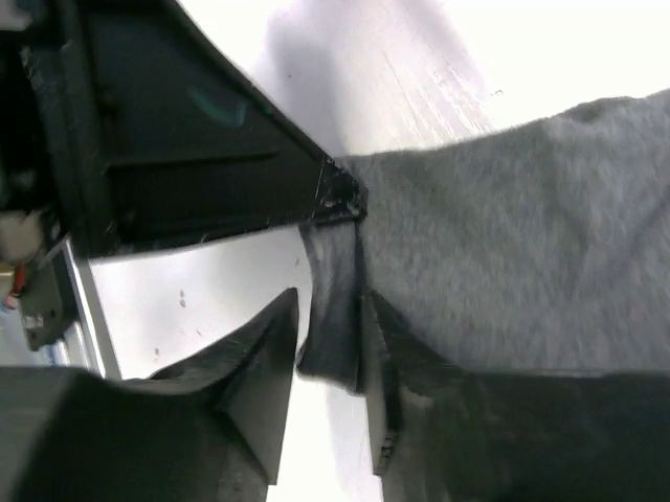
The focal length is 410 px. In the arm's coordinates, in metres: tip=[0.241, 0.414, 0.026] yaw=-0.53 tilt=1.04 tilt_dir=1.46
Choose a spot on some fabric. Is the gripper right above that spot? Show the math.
Fabric: pixel (517, 243)
Going straight down, the gripper lands at: (328, 299)
Error right in the image ≈ 0.063 m
Error up in the image ≈ 0.019 m
Image right, in the arm's axes = (cos(yaw), sin(yaw)) = (cos(-0.53), sin(-0.53)) = (0.863, -0.506)
Image up, in the arm's axes = (-sin(yaw), cos(yaw)) = (0.506, 0.863)
Move = error right × image right + error up × image up = 0.063 × (0.863, -0.506) + 0.019 × (0.506, 0.863) = (0.064, -0.015) m
Target = tip + move = (0.241, 0.414) + (0.064, -0.015) = (0.305, 0.399) m
Distance to move = √(0.064² + (-0.015)²) = 0.066 m
Lined up (within 0.02 m)? 0.066 ≥ 0.02, so no
